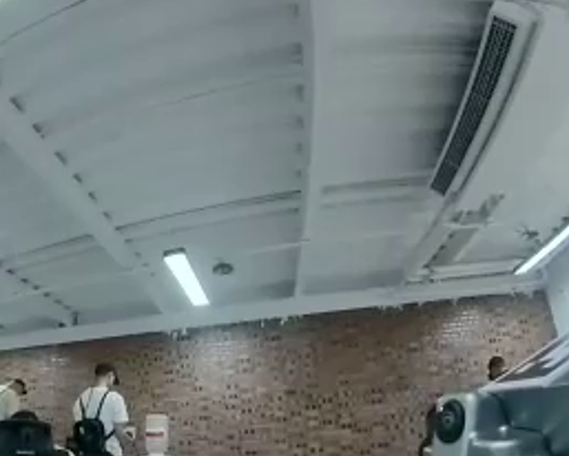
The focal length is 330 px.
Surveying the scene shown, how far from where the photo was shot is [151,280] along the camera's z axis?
3.439 meters

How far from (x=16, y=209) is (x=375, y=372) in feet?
13.004

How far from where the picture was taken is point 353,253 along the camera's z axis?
3.742 metres

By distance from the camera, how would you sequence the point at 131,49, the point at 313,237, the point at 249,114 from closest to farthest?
the point at 131,49, the point at 249,114, the point at 313,237

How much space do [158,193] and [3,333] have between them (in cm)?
360.0

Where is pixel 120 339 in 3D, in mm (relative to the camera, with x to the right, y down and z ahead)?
(-2022, 1377, 3766)

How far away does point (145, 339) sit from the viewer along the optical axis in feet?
12.442

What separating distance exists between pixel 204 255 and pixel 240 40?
2.108 meters

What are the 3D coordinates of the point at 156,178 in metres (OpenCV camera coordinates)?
(-0.907, -0.406, 2.454)

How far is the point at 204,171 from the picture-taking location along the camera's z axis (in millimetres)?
2554

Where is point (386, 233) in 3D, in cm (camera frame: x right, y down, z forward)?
(97.1, 3.0, 352.6)

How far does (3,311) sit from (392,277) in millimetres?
4908

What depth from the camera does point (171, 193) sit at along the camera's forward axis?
2.639 metres

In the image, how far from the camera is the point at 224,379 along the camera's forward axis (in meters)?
3.583

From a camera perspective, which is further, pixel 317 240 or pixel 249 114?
pixel 317 240

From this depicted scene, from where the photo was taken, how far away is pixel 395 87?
2297mm

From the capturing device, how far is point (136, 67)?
177.0 centimetres

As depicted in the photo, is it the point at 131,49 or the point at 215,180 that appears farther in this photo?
the point at 215,180

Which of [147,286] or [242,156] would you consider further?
[147,286]

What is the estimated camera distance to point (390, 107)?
243.0cm

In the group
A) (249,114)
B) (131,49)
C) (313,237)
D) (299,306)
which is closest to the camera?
(131,49)

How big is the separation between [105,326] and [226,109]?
126.50 inches

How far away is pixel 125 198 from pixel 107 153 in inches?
18.91
